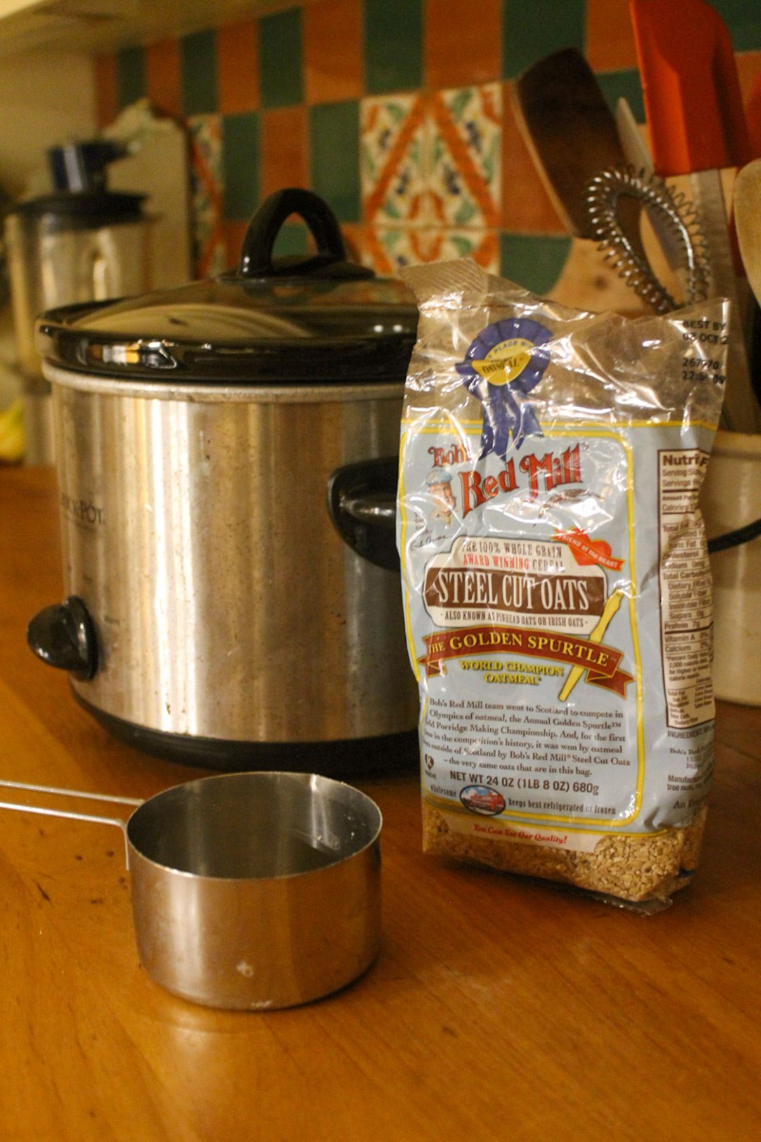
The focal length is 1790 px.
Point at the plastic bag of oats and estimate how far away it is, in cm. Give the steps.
Pixel: (562, 580)
Opposite edges: (543, 302), (579, 886)
Span in pixels = √((579 − 543)² + (886 − 302)²) = 585 px
Physical span ≈ 22.4 cm
Distance from the camera = focal length × physical span ÷ span in pixels = 1790 × 22.4 ÷ 585 = 68.5 cm
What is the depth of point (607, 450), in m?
0.671
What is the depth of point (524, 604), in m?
0.684
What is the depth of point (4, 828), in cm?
77.6
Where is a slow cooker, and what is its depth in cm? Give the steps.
Pixel: (238, 508)
Opposite edges: (234, 769), (271, 198)
Span in pixels = √((271 − 234)² + (769 − 198)²) = 572 px
Physical span ≈ 24.8 cm
Distance from the camera = focal length × physical span ÷ span in pixels = 1790 × 24.8 ÷ 572 = 77.6 cm
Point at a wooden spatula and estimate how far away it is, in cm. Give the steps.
Pixel: (569, 135)
Opposite edges: (545, 57), (642, 256)
Span in pixels = √((642 − 545)² + (256 − 57)²) = 221 px
Physical span ≈ 11.2 cm
Distance from the camera = focal length × physical span ÷ span in pixels = 1790 × 11.2 ÷ 221 = 90.7 cm
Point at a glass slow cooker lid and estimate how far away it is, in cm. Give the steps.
Pixel: (251, 315)
Opposite edges: (35, 342), (412, 298)
Span in pixels = √((412 − 35)² + (342 − 298)²) = 380 px
Physical span ≈ 16.4 cm
Distance from the camera = focal length × physical span ÷ span in pixels = 1790 × 16.4 ÷ 380 = 77.3 cm
